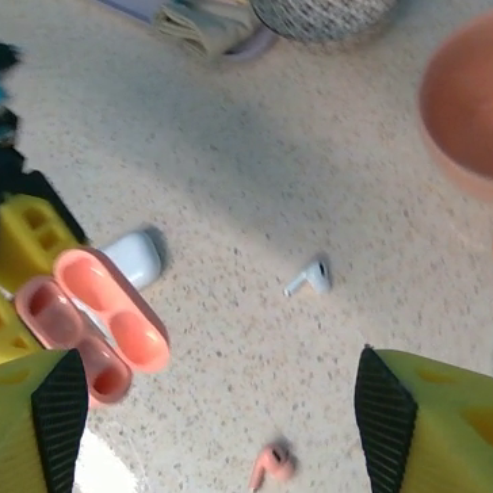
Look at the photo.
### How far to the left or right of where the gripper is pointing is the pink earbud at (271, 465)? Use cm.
From here, 3.4 centimetres right.

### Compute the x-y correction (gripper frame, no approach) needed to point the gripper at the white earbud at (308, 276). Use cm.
You'd move 6.3 centimetres right and 14.6 centimetres down.

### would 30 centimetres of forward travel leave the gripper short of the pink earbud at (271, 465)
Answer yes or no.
no

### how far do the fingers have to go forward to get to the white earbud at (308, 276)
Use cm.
Something like 22.5 centimetres.

